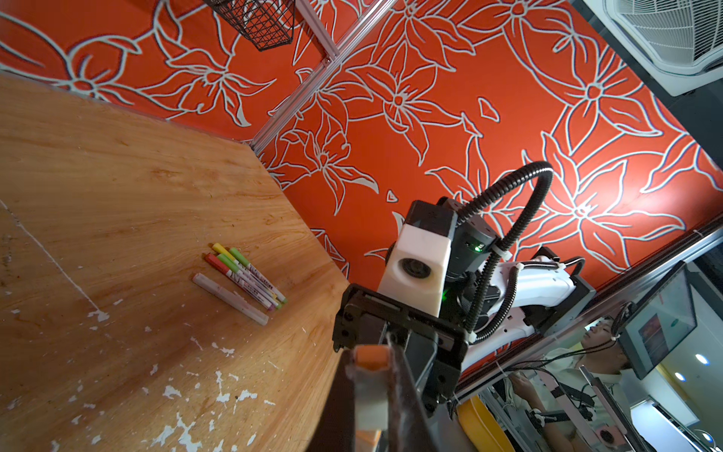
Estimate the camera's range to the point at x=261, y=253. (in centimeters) I'd say 54.4cm.
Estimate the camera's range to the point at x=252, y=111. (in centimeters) I'd say 77.6cm.
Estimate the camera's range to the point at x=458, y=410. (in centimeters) I'd say 79.7cm.
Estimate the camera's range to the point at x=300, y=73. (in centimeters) I'd say 79.4cm.
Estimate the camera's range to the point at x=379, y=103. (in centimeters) I'd say 80.8cm.
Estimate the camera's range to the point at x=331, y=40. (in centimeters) I'd say 72.9cm.
